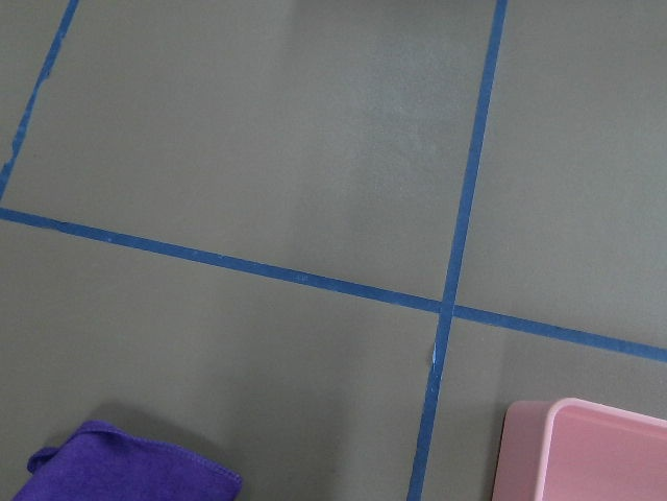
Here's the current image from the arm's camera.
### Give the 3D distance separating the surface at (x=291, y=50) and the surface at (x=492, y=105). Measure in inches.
7.4 inches

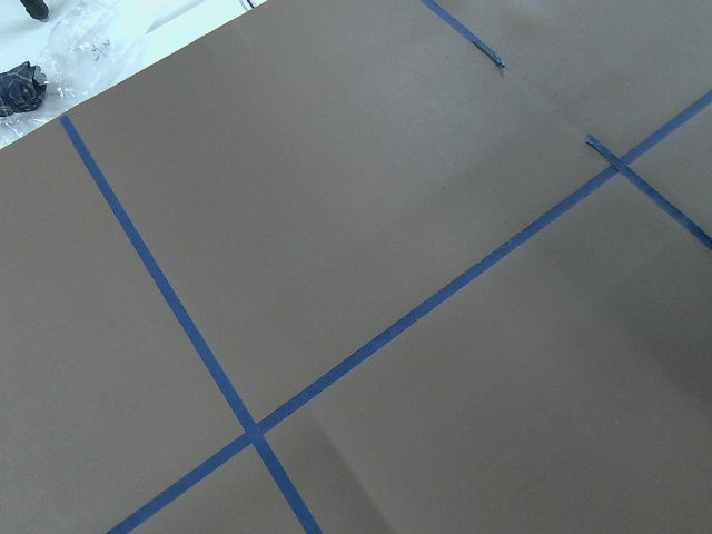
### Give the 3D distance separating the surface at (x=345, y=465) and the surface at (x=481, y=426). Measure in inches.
4.2 inches

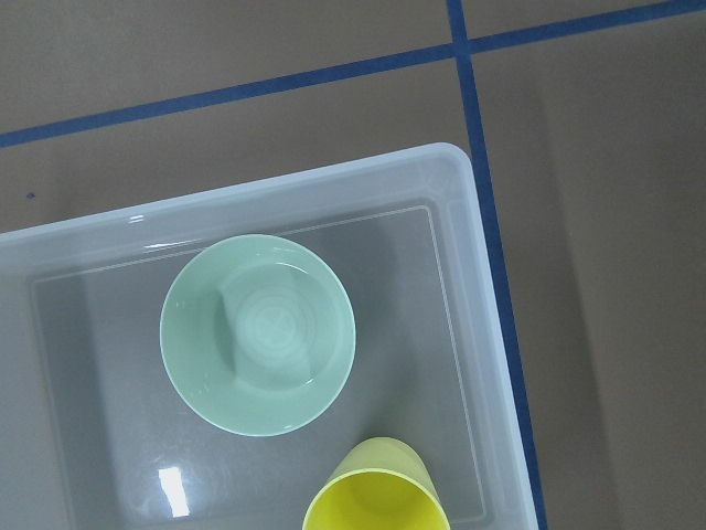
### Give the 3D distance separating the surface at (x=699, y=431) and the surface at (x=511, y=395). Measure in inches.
7.0 inches

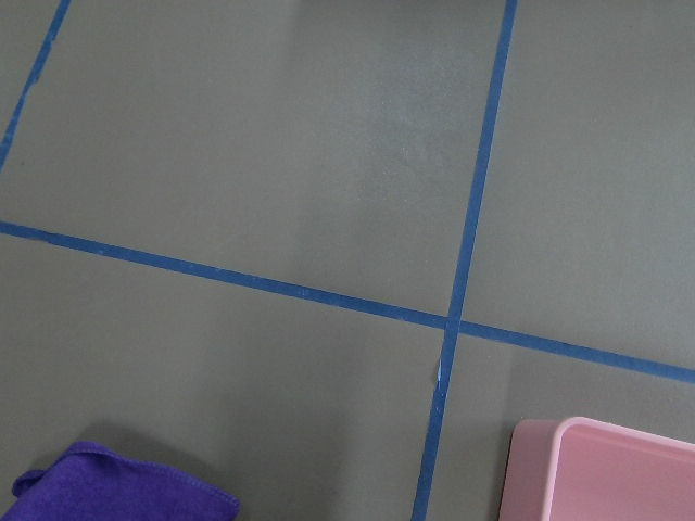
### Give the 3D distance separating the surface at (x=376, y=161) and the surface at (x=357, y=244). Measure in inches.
2.9 inches

